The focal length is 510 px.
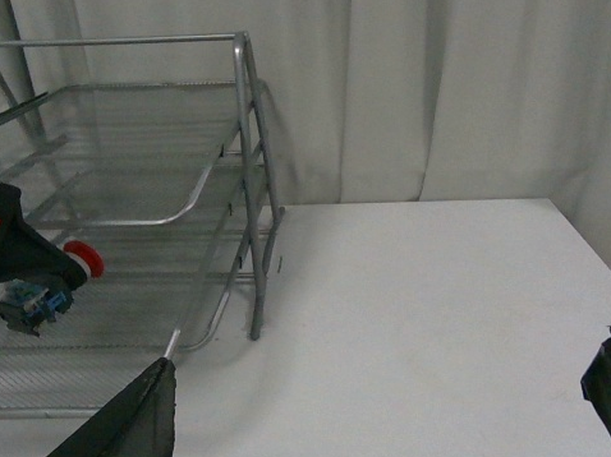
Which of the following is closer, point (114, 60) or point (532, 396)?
point (532, 396)

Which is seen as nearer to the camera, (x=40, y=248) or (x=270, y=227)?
(x=40, y=248)

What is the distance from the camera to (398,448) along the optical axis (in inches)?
14.99

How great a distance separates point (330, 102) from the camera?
2.187 feet

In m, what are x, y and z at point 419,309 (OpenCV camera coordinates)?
(0.120, 0.085, 0.528)

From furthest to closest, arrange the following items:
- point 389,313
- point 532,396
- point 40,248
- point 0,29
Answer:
point 0,29 → point 389,313 → point 532,396 → point 40,248

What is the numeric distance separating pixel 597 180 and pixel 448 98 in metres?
0.24

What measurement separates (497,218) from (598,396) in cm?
62.3

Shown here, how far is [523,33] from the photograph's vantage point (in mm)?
607

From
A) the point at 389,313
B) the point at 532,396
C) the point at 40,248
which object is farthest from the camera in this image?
the point at 389,313

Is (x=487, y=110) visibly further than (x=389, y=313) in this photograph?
Yes

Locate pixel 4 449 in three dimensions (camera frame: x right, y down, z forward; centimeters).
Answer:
(-23.9, 17.6, 40.2)

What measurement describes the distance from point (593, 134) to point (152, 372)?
0.72 metres

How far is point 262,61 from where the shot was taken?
642 millimetres

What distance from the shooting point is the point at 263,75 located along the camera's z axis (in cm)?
65.2

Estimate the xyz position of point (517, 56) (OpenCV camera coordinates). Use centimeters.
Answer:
(26.0, -21.1, 62.1)

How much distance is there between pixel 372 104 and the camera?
656mm

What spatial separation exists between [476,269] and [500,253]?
5.2cm

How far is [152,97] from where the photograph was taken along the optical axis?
0.65 m

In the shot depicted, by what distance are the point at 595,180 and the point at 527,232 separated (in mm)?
129

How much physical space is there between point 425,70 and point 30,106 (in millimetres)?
474

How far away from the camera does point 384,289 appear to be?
0.56 meters

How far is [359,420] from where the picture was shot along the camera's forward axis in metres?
0.41
